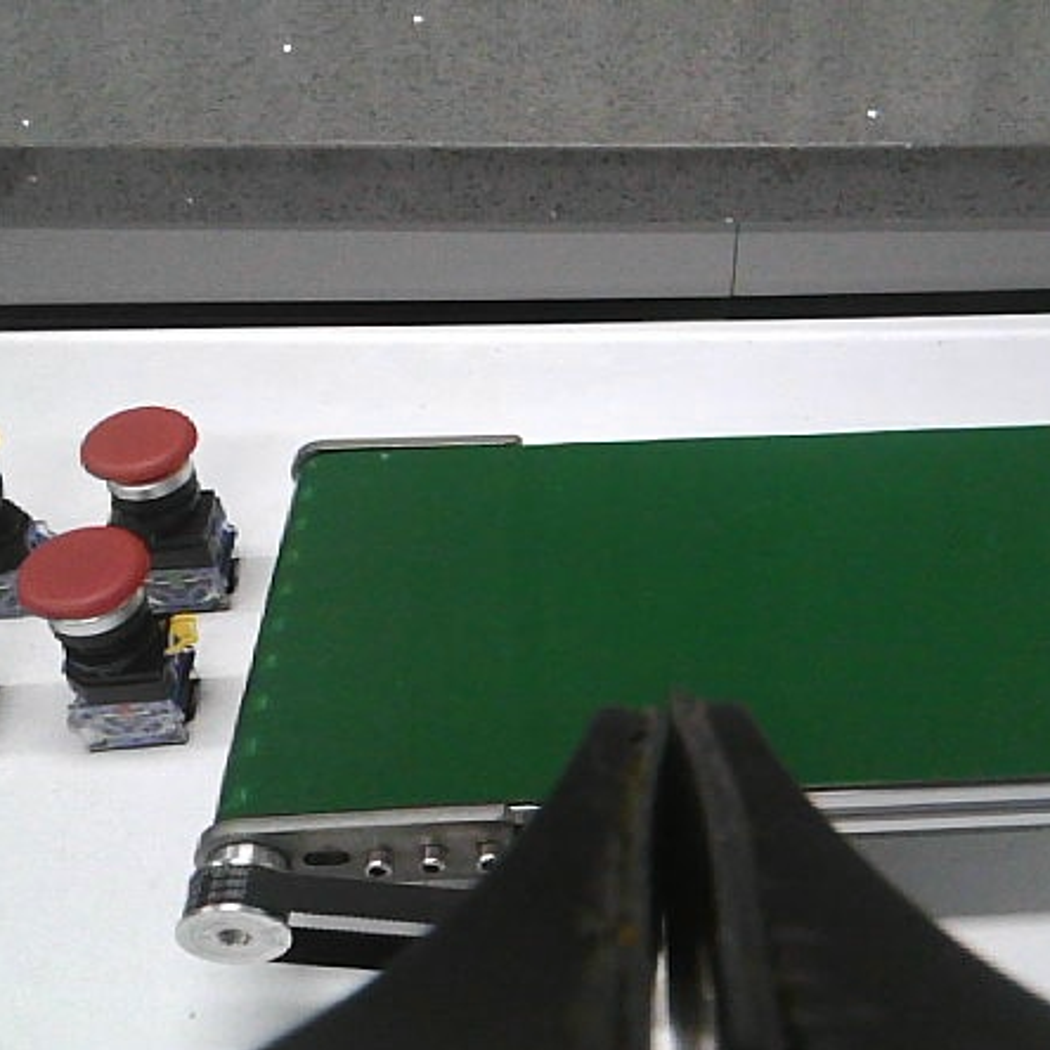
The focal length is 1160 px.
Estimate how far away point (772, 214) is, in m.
0.555
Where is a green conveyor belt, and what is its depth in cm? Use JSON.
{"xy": [1044, 601], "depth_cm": 36.2}
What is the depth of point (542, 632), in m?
0.350
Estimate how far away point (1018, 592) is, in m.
0.365
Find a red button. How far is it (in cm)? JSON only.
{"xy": [81, 573], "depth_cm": 35.5}
